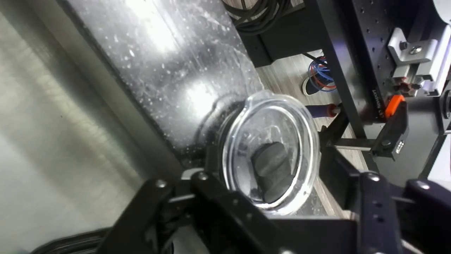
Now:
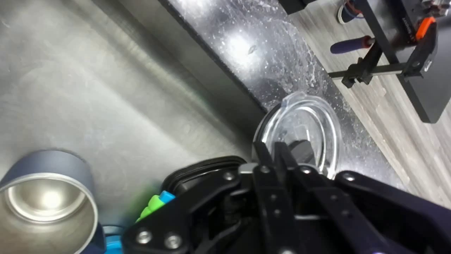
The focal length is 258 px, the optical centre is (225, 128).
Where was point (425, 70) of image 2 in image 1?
[396, 151]
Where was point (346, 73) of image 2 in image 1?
hidden
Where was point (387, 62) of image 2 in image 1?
[352, 136]
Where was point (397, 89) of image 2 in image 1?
hidden
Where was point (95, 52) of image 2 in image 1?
out of view
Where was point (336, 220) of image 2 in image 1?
on the gripper
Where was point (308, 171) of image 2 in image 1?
on the gripper
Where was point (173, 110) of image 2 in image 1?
[71, 149]
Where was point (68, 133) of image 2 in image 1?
out of view
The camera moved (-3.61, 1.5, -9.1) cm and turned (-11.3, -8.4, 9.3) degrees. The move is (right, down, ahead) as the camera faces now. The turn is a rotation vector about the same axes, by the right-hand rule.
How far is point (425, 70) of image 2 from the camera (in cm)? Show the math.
Same point in image 1: (396, 151)
Lens distortion: small
Corrected for the turn = (396, 151) rotated by (11.3, 8.4, -9.3) degrees = (457, 65)
Shift in x = 457 - 425 = 32 px
Pixels from centre = 457 - 225 = 232 px
Depth = (focal length · move right - pixels from centre · move ahead) / shift = (258 · (-3.61) - 232 · (-9.1)) / 32 = (-931.38 - (-2111.2)) / 32 = 1179.82 / 32 = 36.9 cm
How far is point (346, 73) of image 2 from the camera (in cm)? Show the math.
Same point in image 1: hidden, so can't triangulate
Depth by eye ≈ 47.6 cm
